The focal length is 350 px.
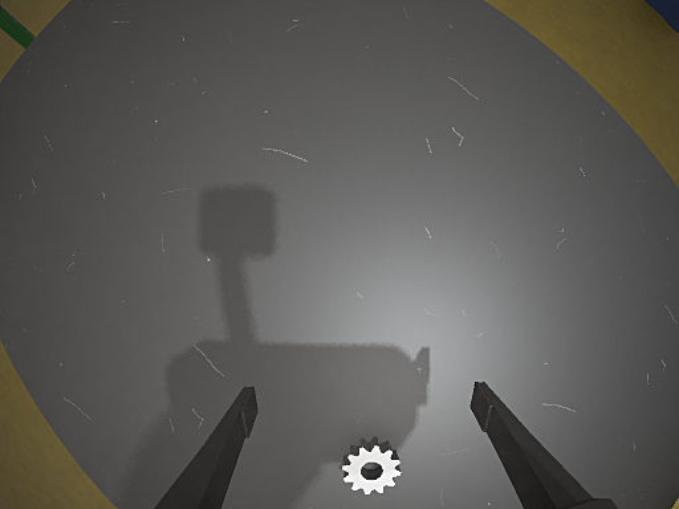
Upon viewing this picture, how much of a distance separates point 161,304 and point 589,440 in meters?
0.34

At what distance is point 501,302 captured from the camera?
212 mm

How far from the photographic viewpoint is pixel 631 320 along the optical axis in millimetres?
204

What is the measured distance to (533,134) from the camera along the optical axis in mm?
226

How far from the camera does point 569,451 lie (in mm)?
194

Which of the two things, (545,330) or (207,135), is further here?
(207,135)

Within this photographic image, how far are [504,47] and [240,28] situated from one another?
9.00 inches

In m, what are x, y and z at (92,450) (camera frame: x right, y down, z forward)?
(-0.210, 0.166, 0.207)

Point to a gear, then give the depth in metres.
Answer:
(370,475), 0.193 metres

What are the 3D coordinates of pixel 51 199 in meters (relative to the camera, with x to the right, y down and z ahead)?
(-0.263, -0.050, 0.236)

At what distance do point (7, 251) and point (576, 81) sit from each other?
22.24 inches

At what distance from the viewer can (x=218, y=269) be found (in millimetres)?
221

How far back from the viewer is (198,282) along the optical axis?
8.70 inches

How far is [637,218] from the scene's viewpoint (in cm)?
21.4

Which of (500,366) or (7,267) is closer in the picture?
(500,366)

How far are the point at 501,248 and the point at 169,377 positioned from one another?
247 mm

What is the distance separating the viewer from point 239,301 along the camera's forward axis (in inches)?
8.60
